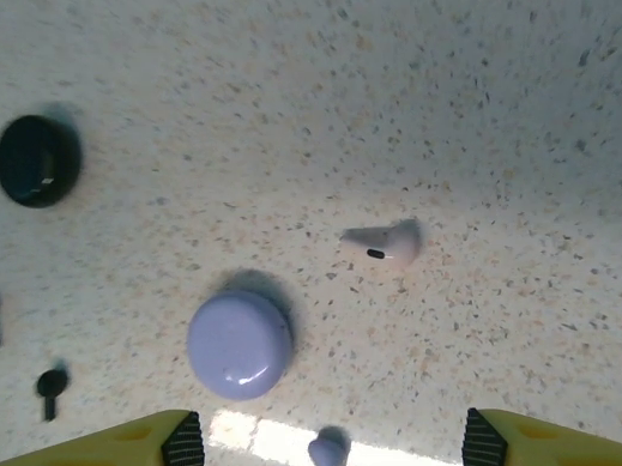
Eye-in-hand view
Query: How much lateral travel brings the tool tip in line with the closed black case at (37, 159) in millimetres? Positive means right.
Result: -149
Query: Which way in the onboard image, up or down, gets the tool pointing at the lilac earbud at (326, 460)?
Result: down
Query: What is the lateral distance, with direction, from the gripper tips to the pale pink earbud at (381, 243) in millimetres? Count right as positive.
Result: +22
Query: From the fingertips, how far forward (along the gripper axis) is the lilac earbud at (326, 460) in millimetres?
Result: 74
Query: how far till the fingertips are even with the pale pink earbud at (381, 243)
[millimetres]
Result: 112
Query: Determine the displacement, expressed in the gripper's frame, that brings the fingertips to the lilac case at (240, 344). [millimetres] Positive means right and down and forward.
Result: [-39, +51, +97]
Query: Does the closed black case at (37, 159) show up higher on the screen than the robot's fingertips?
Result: yes
